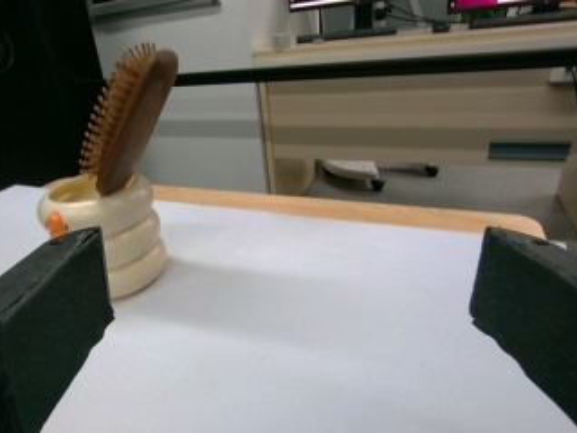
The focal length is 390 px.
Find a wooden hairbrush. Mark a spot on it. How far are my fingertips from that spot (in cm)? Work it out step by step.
Where the fingertips would meet: at (284, 238), depth ≈ 11.2 cm
Wooden hairbrush: at (141, 82), depth ≈ 28.2 cm
Ahead = object depth − fingertip depth = 28.2 − 11.2 = 17.0 cm
Right of the fingertips ≈ -8.9 cm
Down from the fingertips ≈ -10.3 cm
Straight-line distance = √(ahead² + right² + down²) = √(17.0² + (-8.9)² + (-10.3)²) = 21.8 cm
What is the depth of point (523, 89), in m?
1.161
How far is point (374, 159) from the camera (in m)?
1.474
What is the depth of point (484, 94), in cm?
121.6
